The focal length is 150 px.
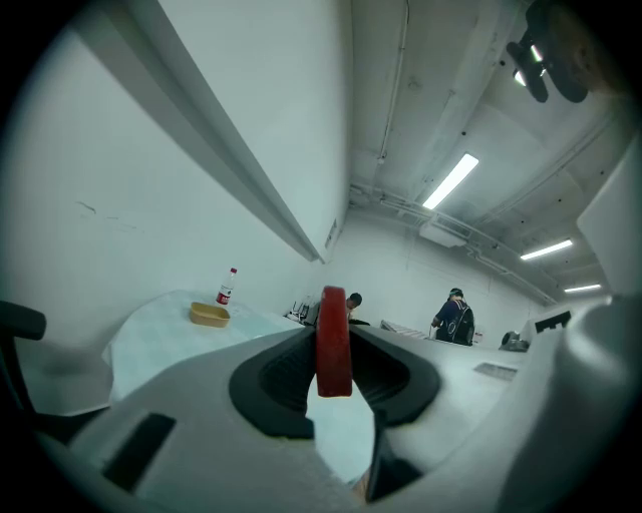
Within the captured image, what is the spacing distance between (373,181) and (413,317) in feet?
10.002

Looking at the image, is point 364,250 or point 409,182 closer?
point 409,182

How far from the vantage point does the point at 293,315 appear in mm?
2323

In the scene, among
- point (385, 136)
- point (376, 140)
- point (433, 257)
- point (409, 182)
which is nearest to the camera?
point (385, 136)

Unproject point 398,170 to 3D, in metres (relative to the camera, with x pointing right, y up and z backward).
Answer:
(1.336, 1.503, -2.315)

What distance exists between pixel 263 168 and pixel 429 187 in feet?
9.747

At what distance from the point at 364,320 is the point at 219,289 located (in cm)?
300.6

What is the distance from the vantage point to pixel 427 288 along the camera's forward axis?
312.0 centimetres

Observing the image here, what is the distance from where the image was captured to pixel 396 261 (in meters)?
3.317

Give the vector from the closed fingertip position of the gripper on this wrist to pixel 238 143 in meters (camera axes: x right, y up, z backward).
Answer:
(-0.383, 0.549, -0.418)

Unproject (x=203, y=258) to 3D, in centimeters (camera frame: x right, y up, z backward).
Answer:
(-64.1, -1.3, -68.8)

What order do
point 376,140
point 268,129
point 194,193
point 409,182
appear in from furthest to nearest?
point 409,182
point 376,140
point 268,129
point 194,193

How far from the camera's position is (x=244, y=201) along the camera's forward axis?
2.775ft

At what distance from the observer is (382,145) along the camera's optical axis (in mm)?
1700

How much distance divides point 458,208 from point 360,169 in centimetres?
219.8

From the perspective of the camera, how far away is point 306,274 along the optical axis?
108.39 inches

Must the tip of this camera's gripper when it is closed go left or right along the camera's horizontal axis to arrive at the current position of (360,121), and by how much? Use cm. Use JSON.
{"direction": "right", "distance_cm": 49.2}

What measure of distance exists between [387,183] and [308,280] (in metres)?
2.516

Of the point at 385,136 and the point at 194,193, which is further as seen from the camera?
the point at 385,136

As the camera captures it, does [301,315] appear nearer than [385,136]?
No

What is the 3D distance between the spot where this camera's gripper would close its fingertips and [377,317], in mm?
3485

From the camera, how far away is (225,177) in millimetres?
653

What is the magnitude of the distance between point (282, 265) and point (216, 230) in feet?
3.290

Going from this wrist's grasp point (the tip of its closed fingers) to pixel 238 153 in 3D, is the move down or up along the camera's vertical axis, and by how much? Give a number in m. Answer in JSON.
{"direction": "up", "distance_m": 0.555}

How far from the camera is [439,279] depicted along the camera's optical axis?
3.124 metres

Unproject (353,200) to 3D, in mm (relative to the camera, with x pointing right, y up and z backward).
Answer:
(723, 1302, -3442)

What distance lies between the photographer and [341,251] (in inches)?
136.73
